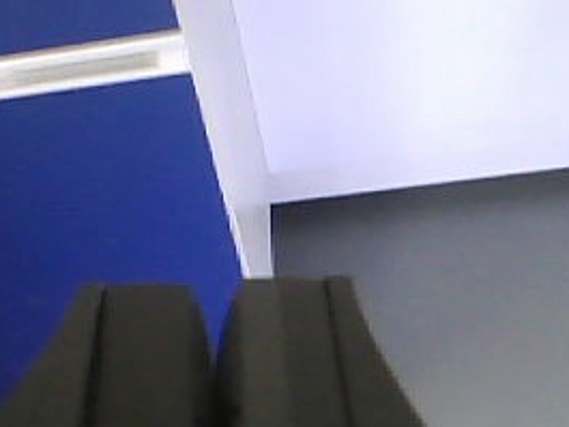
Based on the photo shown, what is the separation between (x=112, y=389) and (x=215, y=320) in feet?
3.029

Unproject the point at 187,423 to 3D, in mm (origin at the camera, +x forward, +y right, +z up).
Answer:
(95, -8, -18)

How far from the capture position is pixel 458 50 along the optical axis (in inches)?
48.03

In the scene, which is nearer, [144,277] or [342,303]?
[342,303]

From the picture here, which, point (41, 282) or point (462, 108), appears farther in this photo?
point (462, 108)

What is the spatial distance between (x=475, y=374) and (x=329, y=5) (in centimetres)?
43.1

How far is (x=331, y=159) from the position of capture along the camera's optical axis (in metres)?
1.333

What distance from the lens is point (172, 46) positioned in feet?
2.586

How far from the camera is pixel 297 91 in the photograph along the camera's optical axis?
4.113 feet

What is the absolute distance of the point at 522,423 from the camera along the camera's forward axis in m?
1.141

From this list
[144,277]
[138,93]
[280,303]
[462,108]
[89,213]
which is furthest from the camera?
[462,108]

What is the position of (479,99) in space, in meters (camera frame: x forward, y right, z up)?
(1.272, 0.234, 0.136)

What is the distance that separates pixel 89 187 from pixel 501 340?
0.543m

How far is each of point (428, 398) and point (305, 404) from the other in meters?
1.116

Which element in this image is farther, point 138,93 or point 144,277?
point 144,277

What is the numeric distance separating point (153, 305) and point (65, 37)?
698 millimetres

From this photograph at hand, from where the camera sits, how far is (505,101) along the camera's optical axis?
1.276 metres

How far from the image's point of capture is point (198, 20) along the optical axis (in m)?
0.855

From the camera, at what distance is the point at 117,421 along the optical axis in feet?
0.311

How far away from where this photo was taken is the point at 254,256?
104.7 centimetres

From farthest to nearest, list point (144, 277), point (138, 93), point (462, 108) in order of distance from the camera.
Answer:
1. point (462, 108)
2. point (144, 277)
3. point (138, 93)

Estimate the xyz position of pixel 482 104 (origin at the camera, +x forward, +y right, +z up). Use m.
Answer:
(1.278, 0.237, 0.132)

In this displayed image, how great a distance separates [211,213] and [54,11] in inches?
9.33
